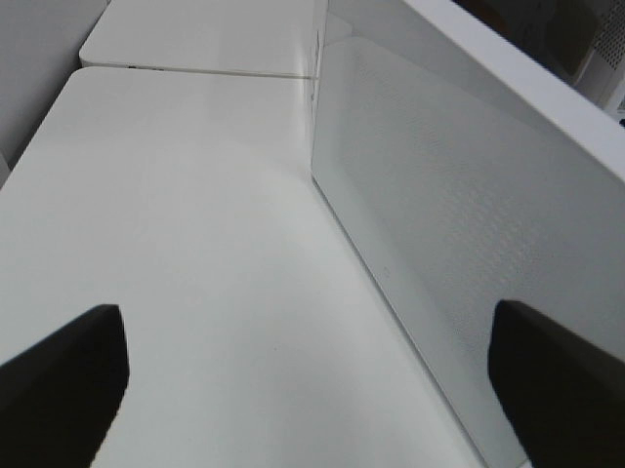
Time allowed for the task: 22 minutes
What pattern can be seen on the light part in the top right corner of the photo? a mesh of small dots or holes
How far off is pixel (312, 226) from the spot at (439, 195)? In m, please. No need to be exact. They're about 0.19 m apart.
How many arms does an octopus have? An octopus has eight arms.
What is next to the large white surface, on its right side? a plain grey panel
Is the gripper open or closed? The gripper is open, with its two dark fingers wide apart.
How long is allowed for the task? 22 minutes
